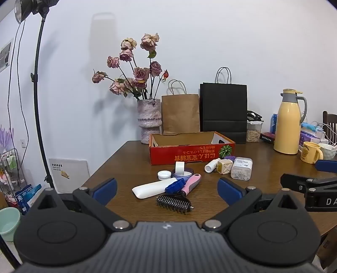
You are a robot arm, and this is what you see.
How much further from the camera does the yellow thermos @ (288,124) appear to be than the pink-handled pet comb @ (179,196)? A rough figure will do.
23 cm
How far away does the light stand @ (35,101) sit from the point where this was shot? A rough figure will do.
60 cm
What's the depth of the white tube @ (154,187) in this frame? A rough figure will do.
39 cm
What's the depth of the cream cube @ (225,166) in this frame? A rough figure will do.
48 cm
